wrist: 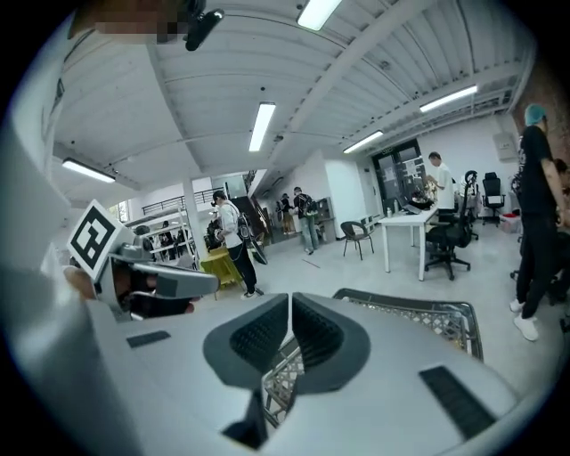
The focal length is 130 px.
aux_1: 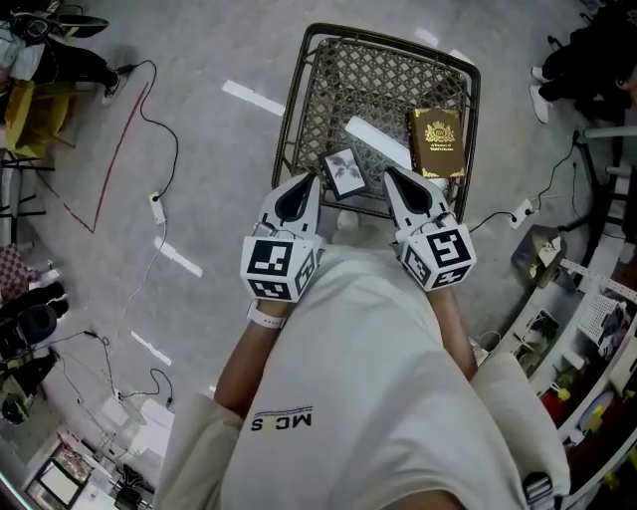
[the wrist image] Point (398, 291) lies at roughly 1.20m from the camera.
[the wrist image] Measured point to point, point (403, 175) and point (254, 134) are 4.83m apart.
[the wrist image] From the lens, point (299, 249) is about 3.83m away.
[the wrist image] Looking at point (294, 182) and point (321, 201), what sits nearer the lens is point (321, 201).
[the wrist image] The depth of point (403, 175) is 3.66m.
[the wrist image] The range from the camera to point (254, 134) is 1.86m.
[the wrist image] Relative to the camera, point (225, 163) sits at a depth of 3.34m.
